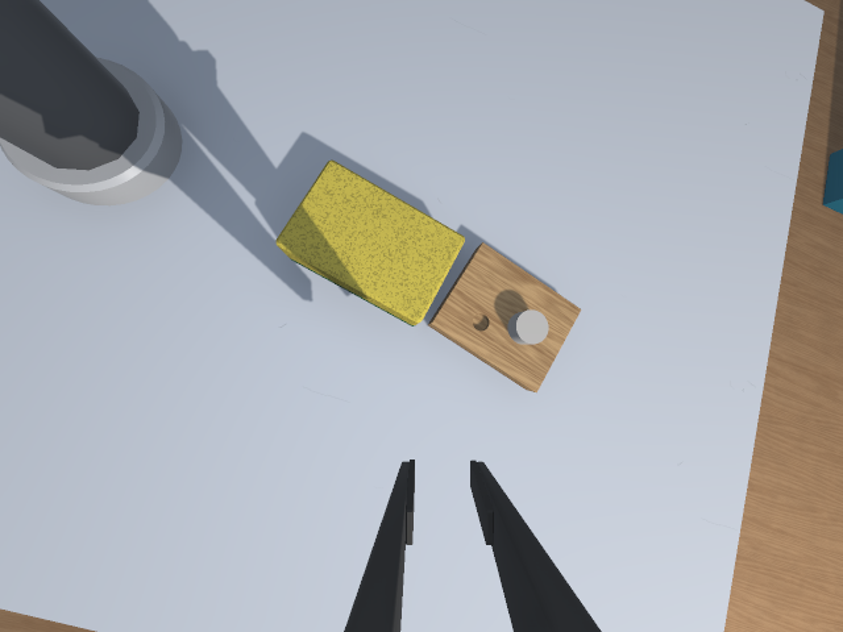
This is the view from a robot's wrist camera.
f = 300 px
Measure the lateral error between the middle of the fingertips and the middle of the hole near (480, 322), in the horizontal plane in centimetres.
Roughly 8.3cm
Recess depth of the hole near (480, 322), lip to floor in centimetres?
Roughly 0.4cm
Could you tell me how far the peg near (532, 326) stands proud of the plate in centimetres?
Roughly 1.3cm
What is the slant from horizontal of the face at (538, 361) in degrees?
Roughly 0°
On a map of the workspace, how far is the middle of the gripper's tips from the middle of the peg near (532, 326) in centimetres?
Roughly 9.9cm
